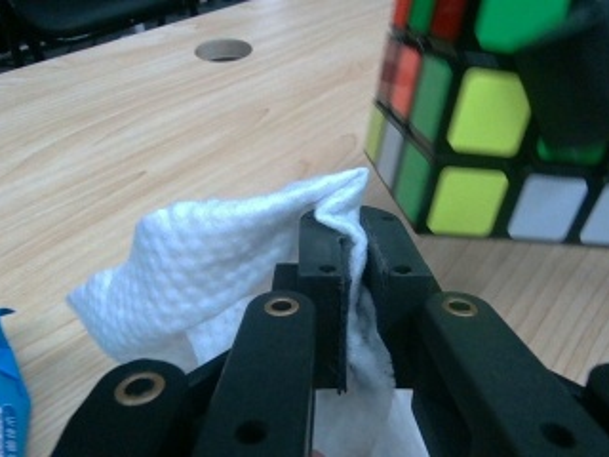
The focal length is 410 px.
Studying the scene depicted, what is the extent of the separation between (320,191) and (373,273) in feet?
0.10

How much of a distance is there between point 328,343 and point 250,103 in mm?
247

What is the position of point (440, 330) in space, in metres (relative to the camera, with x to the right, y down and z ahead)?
(0.022, 0.016, 0.066)

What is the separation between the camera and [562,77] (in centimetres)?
6.9

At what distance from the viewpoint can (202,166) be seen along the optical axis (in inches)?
9.66

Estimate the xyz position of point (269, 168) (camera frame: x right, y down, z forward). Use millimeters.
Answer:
(-21, -35, 244)

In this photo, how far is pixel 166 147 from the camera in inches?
10.17

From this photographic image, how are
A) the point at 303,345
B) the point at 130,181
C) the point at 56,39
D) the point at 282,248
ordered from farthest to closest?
the point at 56,39 → the point at 130,181 → the point at 282,248 → the point at 303,345

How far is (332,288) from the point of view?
78mm

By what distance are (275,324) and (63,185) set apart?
21.4 cm

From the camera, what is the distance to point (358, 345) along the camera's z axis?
87mm

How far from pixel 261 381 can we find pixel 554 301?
0.17 meters

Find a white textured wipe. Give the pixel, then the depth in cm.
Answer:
(219, 261), 11.3 cm

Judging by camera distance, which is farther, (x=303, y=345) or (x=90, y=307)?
(x=90, y=307)

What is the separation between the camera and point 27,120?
279mm

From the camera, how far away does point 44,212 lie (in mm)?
217

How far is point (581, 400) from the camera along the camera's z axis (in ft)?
0.19

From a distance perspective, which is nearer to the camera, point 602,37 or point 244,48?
point 602,37
